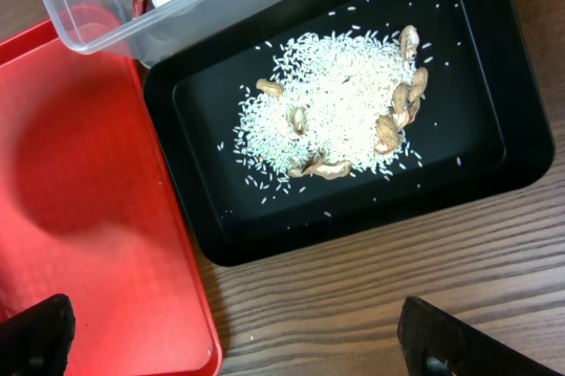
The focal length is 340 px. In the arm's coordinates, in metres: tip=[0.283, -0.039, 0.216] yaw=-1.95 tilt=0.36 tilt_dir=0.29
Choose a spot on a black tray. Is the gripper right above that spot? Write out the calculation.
Black tray: at (482, 104)
Going straight down, the gripper lands at: (292, 190)
Offset right in the picture ≈ 0.144 m
Offset up in the picture ≈ 0.074 m
Picture right, in the arm's axes = (cos(yaw), sin(yaw)) = (cos(-1.95), sin(-1.95)) = (-0.370, -0.929)
Picture up, in the arm's axes = (-sin(yaw), cos(yaw)) = (0.929, -0.370)
Move = offset right · picture right + offset up · picture up = 0.144 · (-0.370, -0.929) + 0.074 · (0.929, -0.370) = (0.015, -0.161) m
Goal = tip + move = (0.283, -0.039) + (0.015, -0.161) = (0.298, -0.200) m
Length of the move = √(0.015² + (-0.161)²) = 0.162 m
Lined up (within 0.02 m)? 0.162 ≥ 0.02, so no
